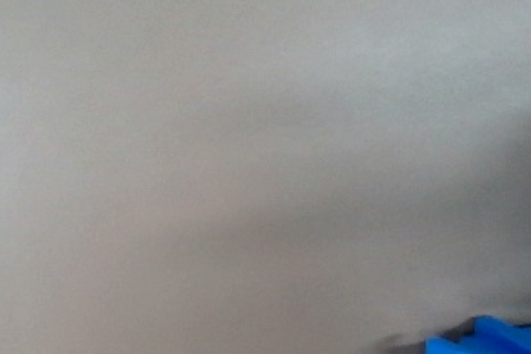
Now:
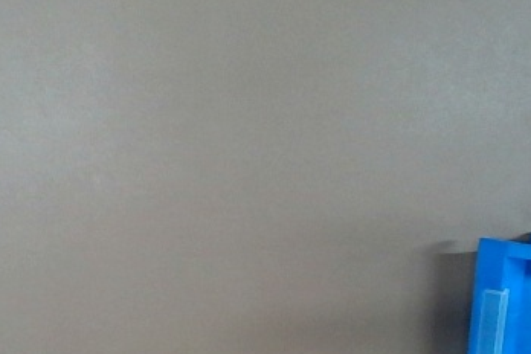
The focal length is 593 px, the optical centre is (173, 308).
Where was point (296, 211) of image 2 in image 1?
[239, 324]
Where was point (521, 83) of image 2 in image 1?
[456, 174]
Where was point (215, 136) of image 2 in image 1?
[145, 258]
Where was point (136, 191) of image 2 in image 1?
[66, 323]
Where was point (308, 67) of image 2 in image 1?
[238, 178]
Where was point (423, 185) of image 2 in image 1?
[366, 284]
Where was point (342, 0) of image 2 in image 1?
[266, 105]
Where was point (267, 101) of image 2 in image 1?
[197, 217]
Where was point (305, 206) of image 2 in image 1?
[248, 319]
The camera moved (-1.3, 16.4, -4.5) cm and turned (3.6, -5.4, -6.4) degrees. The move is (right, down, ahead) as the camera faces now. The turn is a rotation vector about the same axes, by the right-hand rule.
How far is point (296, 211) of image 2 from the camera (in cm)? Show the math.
Match in image 1: (239, 324)
Lens distortion: small
Without the rotation = (239, 324) rotated by (-3.6, 5.4, 6.4) degrees = (292, 372)
Parallax in y = 372 - 211 = 161 px
Pixels from centre = 372 - 308 = 64 px
Depth = (focal length * move down - pixels from centre * move ahead) / parallax = (593 * 16.4 - 64 * (-4.5)) / 161 = (9725.2 - (-288)) / 161 = 10013.2 / 161 = 62.2 cm
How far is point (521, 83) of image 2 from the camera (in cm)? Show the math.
Match in image 1: (456, 174)
Lens distortion: small
Without the rotation = (456, 174) rotated by (-3.6, 5.4, 6.4) degrees = (536, 243)
Parallax in y = 243 - 83 = 160 px
Pixels from centre = 243 - 308 = -65 px
Depth = (focal length * move down - pixels from centre * move ahead) / parallax = (593 * 16.4 - (-65) * (-4.5)) / 160 = (9725.2 - 292.5) / 160 = 9432.7 / 160 = 59.0 cm
